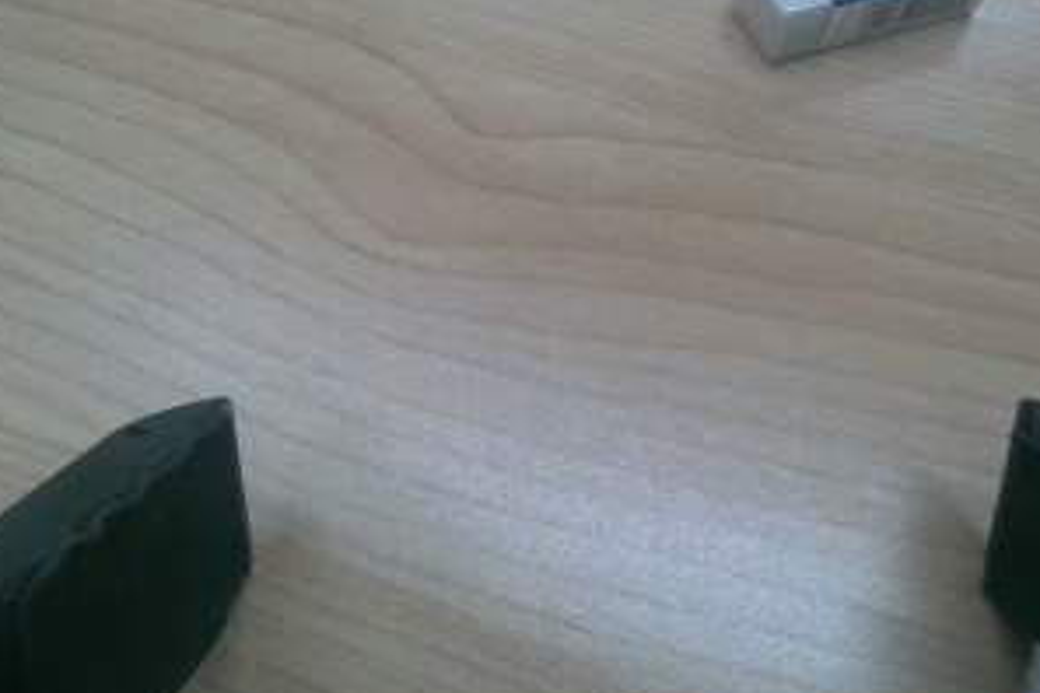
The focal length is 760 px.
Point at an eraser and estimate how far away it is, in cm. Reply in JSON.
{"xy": [810, 5], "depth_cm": 12.8}
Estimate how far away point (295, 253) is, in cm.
11.8
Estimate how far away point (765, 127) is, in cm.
12.9
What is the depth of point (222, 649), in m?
0.092
